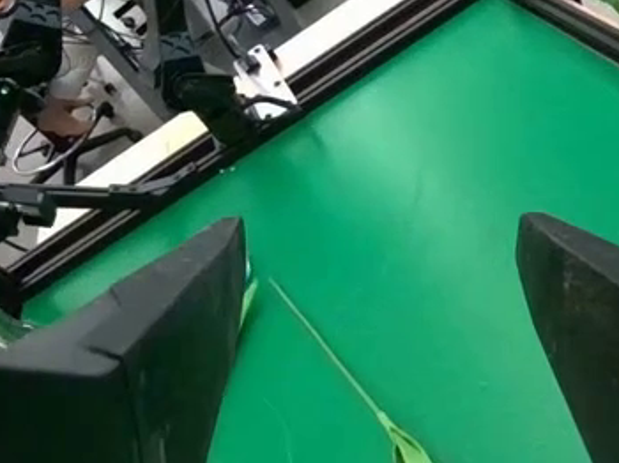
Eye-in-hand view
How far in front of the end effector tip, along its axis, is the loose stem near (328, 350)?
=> Around 30.2 centimeters forward.
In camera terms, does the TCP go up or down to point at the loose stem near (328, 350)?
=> Go down.
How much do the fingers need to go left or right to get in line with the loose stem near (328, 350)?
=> It comes to 0.3 centimeters to the left.
